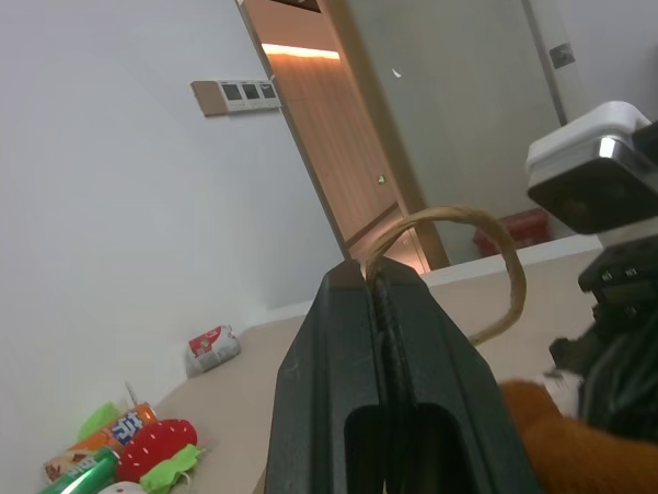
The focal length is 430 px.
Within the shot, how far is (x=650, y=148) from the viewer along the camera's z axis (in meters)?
0.161

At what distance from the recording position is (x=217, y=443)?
1.747 feet

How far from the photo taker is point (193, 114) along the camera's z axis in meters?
0.993

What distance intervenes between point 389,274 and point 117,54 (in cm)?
99.2

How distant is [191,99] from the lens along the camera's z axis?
99.9 cm

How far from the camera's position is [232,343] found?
2.682 ft

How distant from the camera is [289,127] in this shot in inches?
52.09

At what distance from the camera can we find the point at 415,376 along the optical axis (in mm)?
61

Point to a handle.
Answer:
(514, 264)

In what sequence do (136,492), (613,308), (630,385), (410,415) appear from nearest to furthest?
1. (410,415)
2. (630,385)
3. (613,308)
4. (136,492)

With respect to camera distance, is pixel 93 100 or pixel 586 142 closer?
pixel 586 142

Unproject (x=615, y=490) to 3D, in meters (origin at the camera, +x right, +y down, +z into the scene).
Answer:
(0.052, 0.044, 0.077)

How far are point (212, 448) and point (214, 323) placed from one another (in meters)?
0.391

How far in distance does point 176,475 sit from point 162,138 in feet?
2.231

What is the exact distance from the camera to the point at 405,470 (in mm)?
64

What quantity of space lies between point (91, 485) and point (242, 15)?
124.3 cm

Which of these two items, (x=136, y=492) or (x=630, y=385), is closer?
(x=630, y=385)

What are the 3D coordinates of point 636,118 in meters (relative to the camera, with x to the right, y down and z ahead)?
(0.121, -0.051, 0.168)
